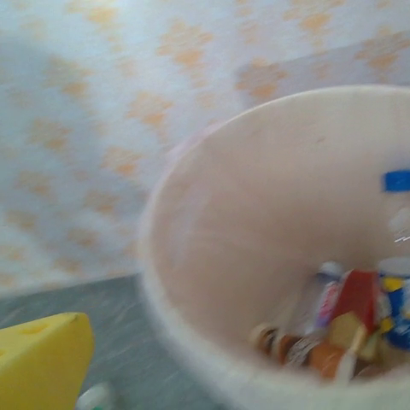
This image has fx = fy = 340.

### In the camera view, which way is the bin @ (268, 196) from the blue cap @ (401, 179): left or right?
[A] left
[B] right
A

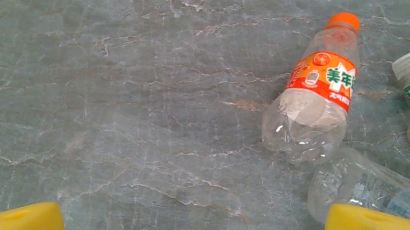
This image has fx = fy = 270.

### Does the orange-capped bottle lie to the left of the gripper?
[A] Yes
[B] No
B

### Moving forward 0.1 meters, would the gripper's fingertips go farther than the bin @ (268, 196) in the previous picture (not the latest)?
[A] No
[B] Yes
A

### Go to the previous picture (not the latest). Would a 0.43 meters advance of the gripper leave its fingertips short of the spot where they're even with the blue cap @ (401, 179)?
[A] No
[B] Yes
A

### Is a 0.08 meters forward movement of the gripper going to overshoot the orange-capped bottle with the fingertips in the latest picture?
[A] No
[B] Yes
A

